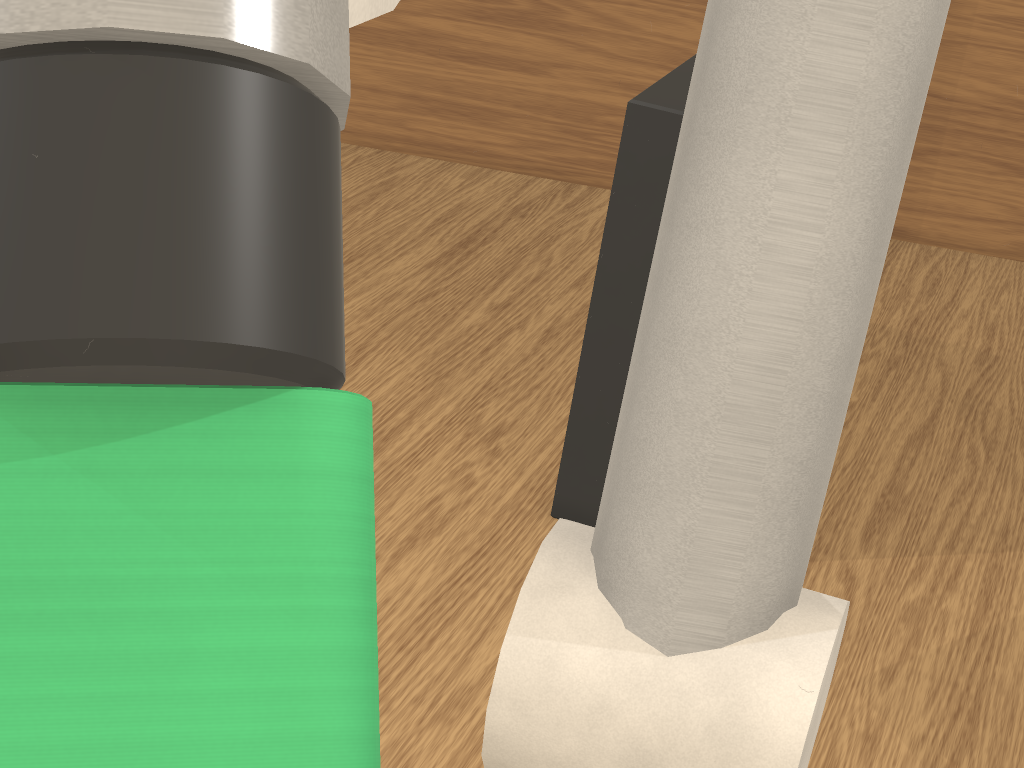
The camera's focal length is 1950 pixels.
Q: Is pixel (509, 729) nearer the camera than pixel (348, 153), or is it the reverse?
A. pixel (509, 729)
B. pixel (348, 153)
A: A. pixel (509, 729)
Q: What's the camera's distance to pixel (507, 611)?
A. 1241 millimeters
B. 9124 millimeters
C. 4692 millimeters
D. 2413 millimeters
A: D. 2413 millimeters
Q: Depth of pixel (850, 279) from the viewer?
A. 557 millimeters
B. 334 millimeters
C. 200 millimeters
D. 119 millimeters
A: A. 557 millimeters
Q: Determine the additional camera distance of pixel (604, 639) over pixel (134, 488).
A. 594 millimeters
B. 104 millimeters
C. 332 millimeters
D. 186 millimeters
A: C. 332 millimeters
